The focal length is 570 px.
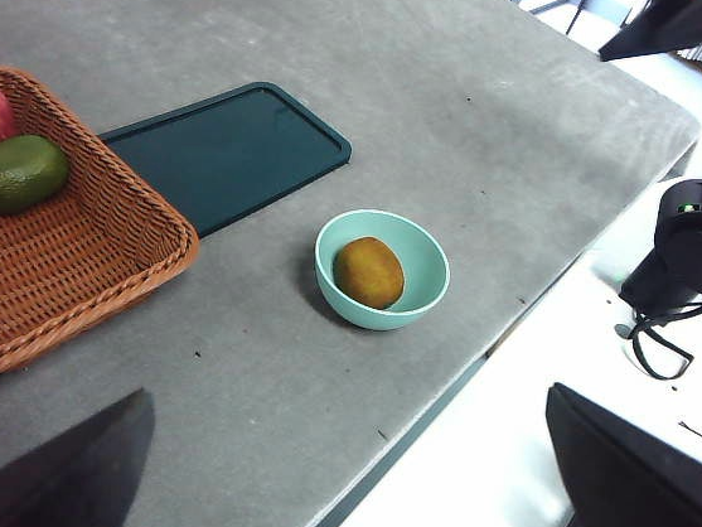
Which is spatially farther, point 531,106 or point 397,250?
point 531,106

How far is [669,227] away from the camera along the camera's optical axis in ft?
1.745

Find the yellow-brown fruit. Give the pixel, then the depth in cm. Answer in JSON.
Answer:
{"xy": [368, 272], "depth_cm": 49.6}

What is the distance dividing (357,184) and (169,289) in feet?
0.808

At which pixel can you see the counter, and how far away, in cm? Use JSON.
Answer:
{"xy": [482, 126], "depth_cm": 77.6}

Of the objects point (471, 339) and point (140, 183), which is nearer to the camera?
point (140, 183)

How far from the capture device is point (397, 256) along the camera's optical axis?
1.790 ft

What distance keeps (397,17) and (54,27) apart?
50.7 centimetres

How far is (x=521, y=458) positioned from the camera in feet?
1.512

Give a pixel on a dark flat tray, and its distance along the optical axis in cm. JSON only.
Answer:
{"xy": [226, 151], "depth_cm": 61.7}

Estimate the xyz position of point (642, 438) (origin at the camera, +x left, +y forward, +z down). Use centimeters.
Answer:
(-4.8, 9.5, 2.9)

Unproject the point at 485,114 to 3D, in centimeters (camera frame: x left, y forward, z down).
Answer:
(-18.8, 80.1, -20.9)

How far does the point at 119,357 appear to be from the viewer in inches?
17.26

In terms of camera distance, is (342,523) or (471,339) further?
(471,339)

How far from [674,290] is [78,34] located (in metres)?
0.725

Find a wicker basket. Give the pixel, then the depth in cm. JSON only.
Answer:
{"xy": [54, 262], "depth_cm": 46.8}

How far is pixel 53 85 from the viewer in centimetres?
62.7

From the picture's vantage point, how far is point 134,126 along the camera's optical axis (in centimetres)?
60.5

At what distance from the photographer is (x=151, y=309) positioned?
473 mm

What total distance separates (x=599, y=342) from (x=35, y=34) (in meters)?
0.714

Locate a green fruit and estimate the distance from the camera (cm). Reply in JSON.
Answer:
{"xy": [17, 172], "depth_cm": 46.0}

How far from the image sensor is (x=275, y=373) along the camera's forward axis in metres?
0.461
